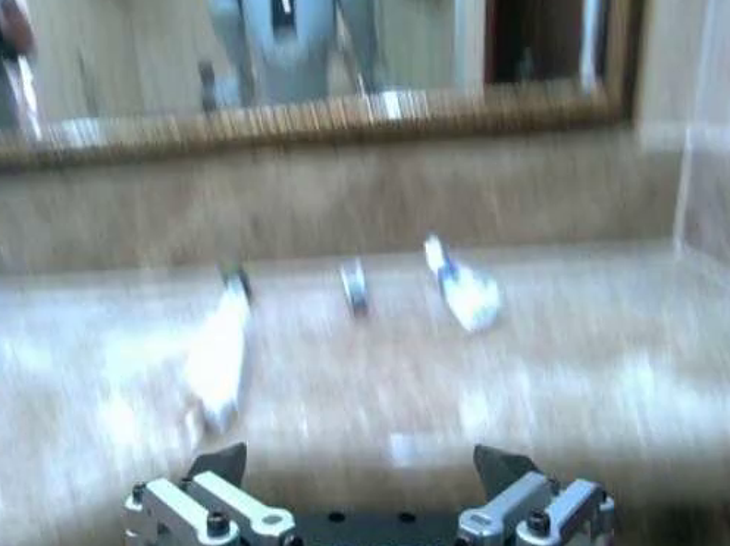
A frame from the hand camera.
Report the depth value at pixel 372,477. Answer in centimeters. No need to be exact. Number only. 37
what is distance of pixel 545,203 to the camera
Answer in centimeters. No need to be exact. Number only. 72
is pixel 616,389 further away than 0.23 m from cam Yes.
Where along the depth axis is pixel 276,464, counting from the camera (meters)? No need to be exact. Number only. 0.37
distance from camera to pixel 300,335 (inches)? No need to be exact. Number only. 22
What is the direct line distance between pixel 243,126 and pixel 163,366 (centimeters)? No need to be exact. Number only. 30
